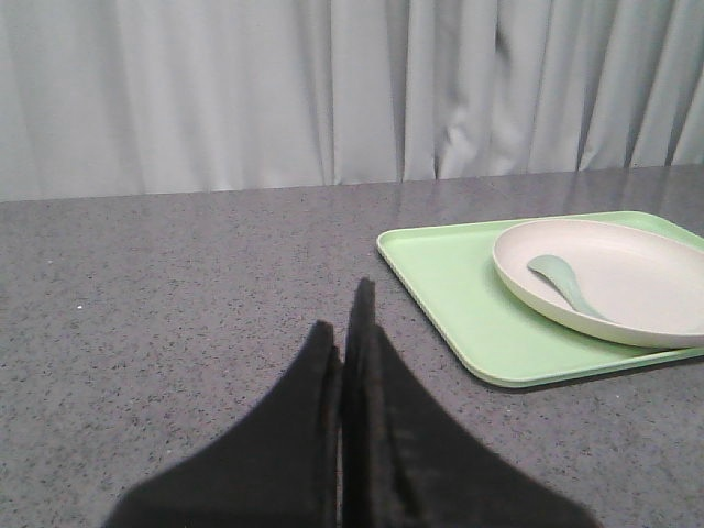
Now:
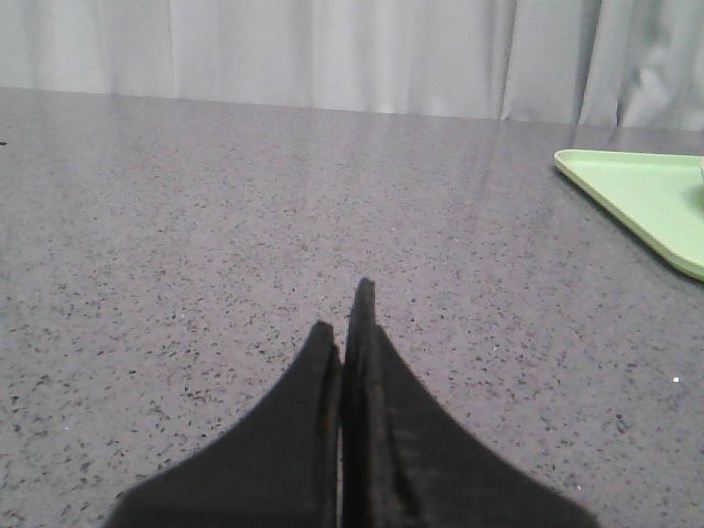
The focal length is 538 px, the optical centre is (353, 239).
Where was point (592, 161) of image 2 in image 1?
[410, 238]
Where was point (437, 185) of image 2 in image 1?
[271, 295]
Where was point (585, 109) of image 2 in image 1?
[407, 167]
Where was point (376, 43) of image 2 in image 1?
[203, 126]
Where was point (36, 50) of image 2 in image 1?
out of view
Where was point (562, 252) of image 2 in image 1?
hidden
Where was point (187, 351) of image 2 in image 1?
out of view
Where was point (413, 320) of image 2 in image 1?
hidden
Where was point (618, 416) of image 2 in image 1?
out of view
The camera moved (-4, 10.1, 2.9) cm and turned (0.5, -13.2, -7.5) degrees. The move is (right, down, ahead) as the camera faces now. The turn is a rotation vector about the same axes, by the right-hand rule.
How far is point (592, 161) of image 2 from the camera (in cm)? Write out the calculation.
In image 1: (410, 238)
Lens distortion: small
Corrected for the turn = (410, 238) rotated by (-0.5, 13.2, 7.5) degrees = (540, 259)
Parallax in y = 259 - 161 = 98 px
Pixels from centre = 259 - 239 = 20 px
Depth = (focal length * move down - pixels from centre * move ahead) / parallax = (538 * 10.1 - 20 * 2.9) / 98 = (5433.8 - 58) / 98 = 5375.8 / 98 = 54.9 cm
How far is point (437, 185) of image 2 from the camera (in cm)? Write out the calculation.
In image 1: (271, 295)
Lens distortion: small
Corrected for the turn = (271, 295) rotated by (-0.5, 13.2, 7.5) degrees = (388, 296)
Parallax in y = 296 - 185 = 111 px
Pixels from centre = 296 - 239 = 57 px
Depth = (focal length * move down - pixels from centre * move ahead) / parallax = (538 * 10.1 - 57 * 2.9) / 111 = (5433.8 - 165.3) / 111 = 5268.5 / 111 = 47.5 cm
